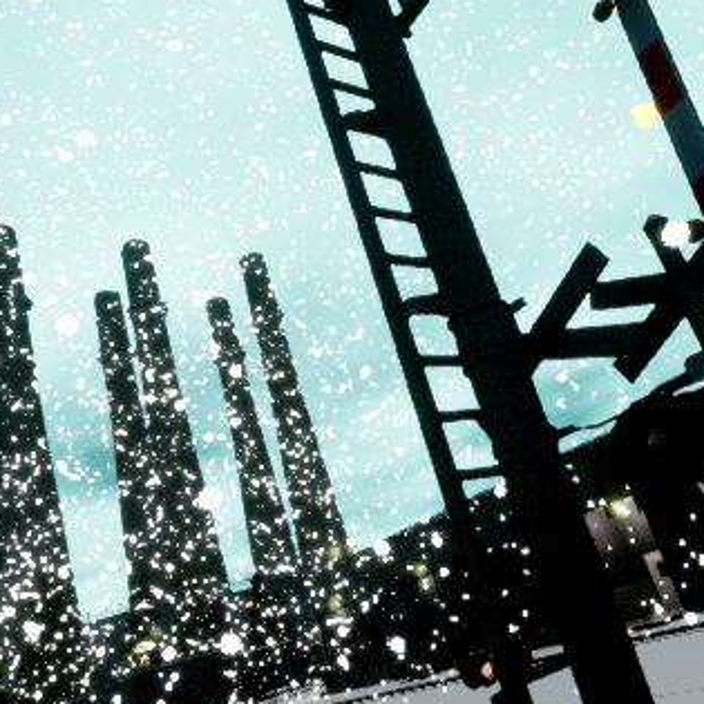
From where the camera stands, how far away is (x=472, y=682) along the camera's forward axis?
8.77m

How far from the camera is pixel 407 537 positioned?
41995 millimetres

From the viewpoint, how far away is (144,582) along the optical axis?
79176 mm

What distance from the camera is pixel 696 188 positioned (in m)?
5.65

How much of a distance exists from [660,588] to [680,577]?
3.33 metres

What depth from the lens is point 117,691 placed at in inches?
889

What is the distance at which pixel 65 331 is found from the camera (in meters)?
4.31

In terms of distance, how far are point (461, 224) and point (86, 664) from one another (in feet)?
282

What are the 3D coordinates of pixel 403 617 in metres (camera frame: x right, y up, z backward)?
(3.19, -16.02, -42.22)

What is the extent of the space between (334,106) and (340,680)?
4762 centimetres

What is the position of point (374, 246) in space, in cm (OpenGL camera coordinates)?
(20, 85, -589)

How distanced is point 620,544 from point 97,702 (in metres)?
23.0

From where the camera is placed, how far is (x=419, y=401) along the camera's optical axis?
17.8 ft

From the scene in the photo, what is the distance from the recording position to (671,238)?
223 centimetres

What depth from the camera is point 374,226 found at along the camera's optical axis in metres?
5.93

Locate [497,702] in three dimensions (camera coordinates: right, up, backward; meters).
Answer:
(1.84, -4.41, -8.74)
